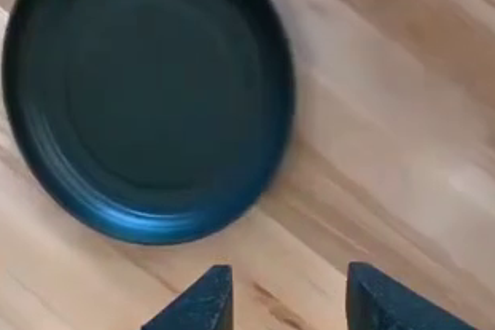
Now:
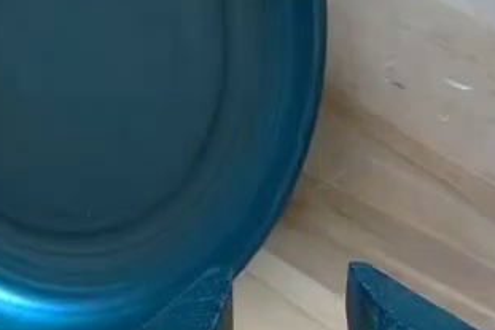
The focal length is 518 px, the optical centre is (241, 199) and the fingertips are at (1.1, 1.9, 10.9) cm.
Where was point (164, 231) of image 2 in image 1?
[202, 190]
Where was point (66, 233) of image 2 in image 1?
[148, 184]
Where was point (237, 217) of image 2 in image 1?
[242, 187]
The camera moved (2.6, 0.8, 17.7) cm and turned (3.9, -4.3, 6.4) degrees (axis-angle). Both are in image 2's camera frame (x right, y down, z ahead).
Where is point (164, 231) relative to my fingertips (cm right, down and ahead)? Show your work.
Same point in image 1: (202, 190)
Lens distortion: small
With the camera's turn undone = (202, 190) rotated by (-3.9, 4.3, -6.4) degrees = (242, 227)
Disparity in x = 242 - 164 = 78 px
Pixels from centre = 242 - 241 = 1 px
Depth = (focal length * move right - pixels from centre * move ahead) / disparity = (518 * 2.6 - 1 * 17.7) / 78 = (1346.8 - 17.7) / 78 = 1329.1 / 78 = 17.0 cm
Right of the camera = (x - centre x) * depth / focal length = (164 - 241) * 17.0 / 518 = -2.5 cm
Down from the camera = (y - centre y) * depth / focal length = (231 - 199) * 17.0 / 518 = 1.1 cm
Offset = (right, down, depth) - fingertips = (-2.5, 1.1, 17.0) - (1.1, 1.9, 10.9) = (-3.6, -0.8, 6.1) cm
Would the fingertips close on that exact spot? no
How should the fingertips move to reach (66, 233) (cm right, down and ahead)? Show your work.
Same point in image 1: (148, 184)
Lens distortion: small
With the camera's turn undone = (148, 184) rotated by (-3.9, 4.3, -6.4) degrees = (188, 227)
Disparity in x = 188 - 66 = 122 px
Pixels from centre = 188 - 241 = -53 px
Depth = (focal length * move right - pixels from centre * move ahead) / disparity = (518 * 2.6 - (-53) * 17.7) / 122 = (1346.8 - (-938.1)) / 122 = 2284.9 / 122 = 18.7 cm
Right of the camera = (x - centre x) * depth / focal length = (66 - 241) * 18.7 / 518 = -6.3 cm
Down from the camera = (y - centre y) * depth / focal length = (233 - 199) * 18.7 / 518 = 1.2 cm
Offset = (right, down, depth) - fingertips = (-6.3, 1.2, 18.7) - (1.1, 1.9, 10.9) = (-7.4, -0.7, 7.8) cm
Would the fingertips close on that exact spot? no
